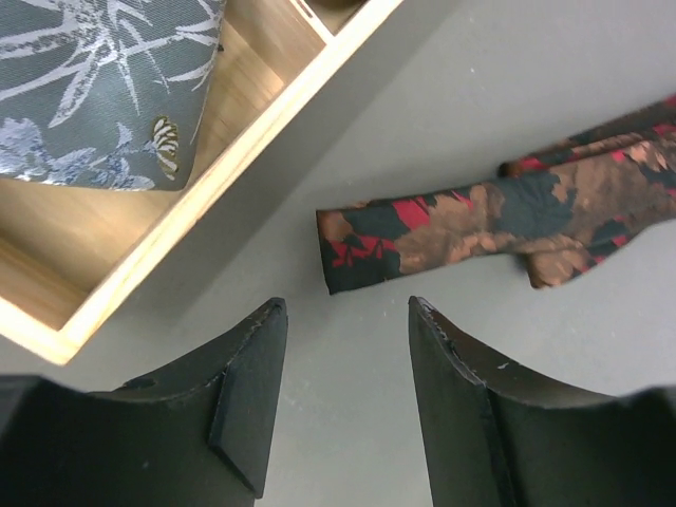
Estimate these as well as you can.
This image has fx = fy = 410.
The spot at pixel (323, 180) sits 17.4 cm from the camera.
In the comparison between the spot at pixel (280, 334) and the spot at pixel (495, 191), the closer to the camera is the spot at pixel (280, 334).
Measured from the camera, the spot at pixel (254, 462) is 10.2 cm away.
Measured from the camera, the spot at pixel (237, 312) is 16.5 cm away.
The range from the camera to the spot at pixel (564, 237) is 19.4 cm.
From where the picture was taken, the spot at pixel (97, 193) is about 13.9 cm away.
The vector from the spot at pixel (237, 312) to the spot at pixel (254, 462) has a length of 7.2 cm.
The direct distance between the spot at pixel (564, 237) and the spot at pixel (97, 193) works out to 19.6 cm.
